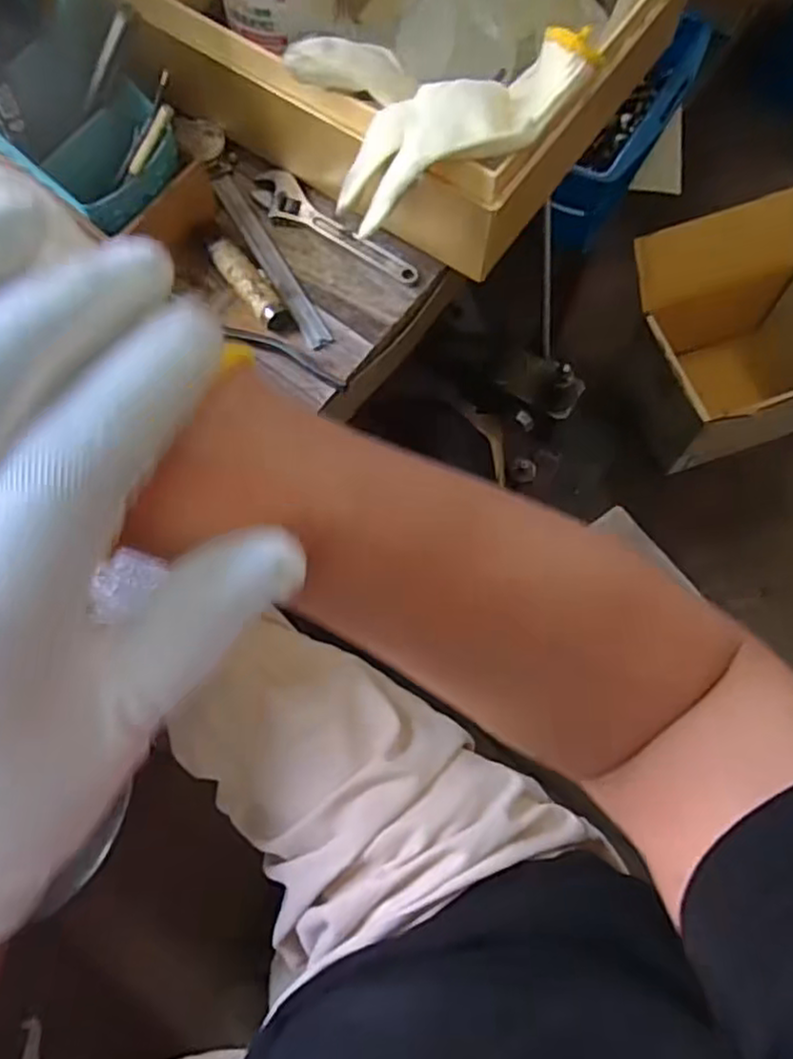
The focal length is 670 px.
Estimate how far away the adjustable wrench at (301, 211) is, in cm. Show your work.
Edges: (256, 176), (407, 288)
Physical size across the view ≈ 13.8 cm
Size in the image = √((407 - 256)² + (288 - 176)²) = 188 px
Depth = focal length · physical size / size in the image = 670 · 13.8 / 188 = 49.2 cm
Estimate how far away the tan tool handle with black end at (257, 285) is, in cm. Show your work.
Edges: (213, 241), (290, 332)
Physical size across the view ≈ 8.4 cm
Size in the image = √((290 - 213)² + (332 - 241)²) = 119 px
Depth = focal length · physical size / size in the image = 670 · 8.4 / 119 = 47.3 cm
